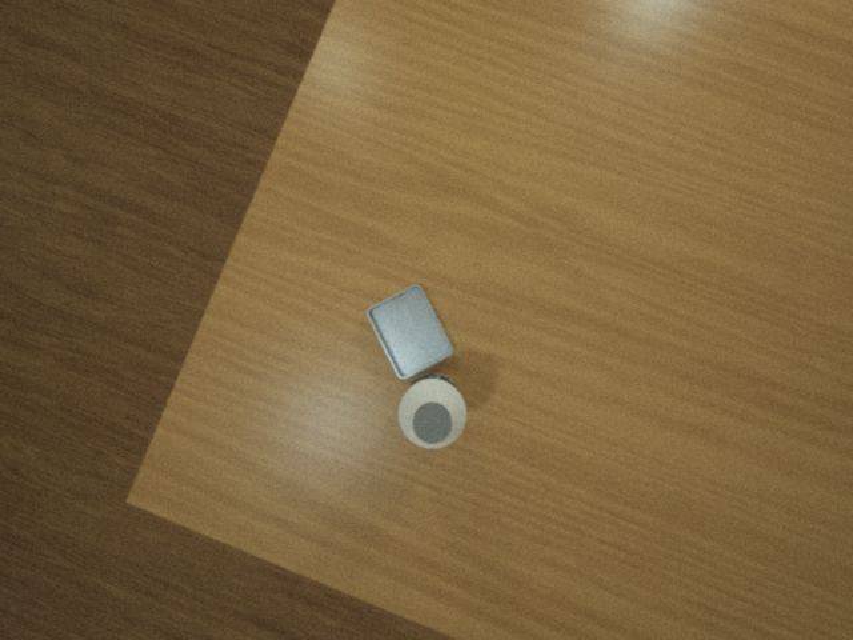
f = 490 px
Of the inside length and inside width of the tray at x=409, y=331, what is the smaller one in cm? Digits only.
6

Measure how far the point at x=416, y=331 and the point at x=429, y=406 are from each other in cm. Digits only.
19

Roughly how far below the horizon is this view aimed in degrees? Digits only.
87

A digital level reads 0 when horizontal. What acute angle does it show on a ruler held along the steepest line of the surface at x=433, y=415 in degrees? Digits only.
0

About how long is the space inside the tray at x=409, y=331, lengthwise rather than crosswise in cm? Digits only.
8

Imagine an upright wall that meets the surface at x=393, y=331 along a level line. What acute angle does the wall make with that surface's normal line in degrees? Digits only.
0

